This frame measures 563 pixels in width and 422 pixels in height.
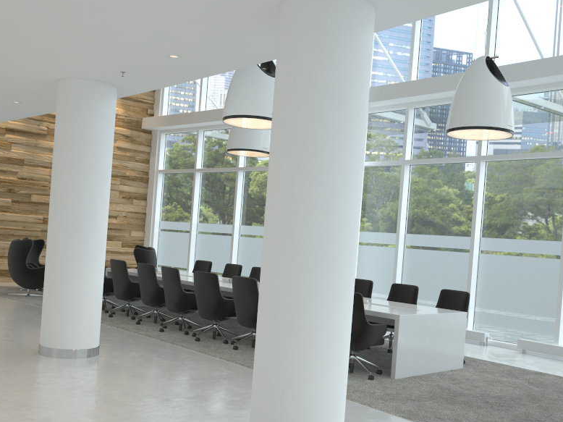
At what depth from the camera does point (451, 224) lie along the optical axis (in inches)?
459

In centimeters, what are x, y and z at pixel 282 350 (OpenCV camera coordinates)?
(1, 91, 414)

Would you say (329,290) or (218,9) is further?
(218,9)

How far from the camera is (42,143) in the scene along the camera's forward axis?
51.9ft

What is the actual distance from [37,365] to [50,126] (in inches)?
421

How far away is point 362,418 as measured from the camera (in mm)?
5435

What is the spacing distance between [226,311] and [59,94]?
356 centimetres

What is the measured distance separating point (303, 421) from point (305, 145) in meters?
1.78

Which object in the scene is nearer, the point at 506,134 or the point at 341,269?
the point at 341,269

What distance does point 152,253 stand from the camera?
43.0 feet

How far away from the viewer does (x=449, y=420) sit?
5.57 metres

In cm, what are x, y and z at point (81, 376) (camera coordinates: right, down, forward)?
(-196, 162, 617)

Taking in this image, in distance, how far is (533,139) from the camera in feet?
35.1

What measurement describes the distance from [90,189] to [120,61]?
1559mm

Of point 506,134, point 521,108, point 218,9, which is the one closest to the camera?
point 218,9

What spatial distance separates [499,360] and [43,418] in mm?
6693

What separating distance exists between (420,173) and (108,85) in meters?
6.82

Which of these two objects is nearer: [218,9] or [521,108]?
[218,9]

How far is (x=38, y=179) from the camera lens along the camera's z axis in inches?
621

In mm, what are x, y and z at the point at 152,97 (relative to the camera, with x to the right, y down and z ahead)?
(-3585, -3141, 17940)

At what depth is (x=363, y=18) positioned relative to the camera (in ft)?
14.1

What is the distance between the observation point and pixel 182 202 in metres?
17.2

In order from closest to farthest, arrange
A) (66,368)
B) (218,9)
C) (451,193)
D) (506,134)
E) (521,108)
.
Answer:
(218,9) → (66,368) → (506,134) → (521,108) → (451,193)
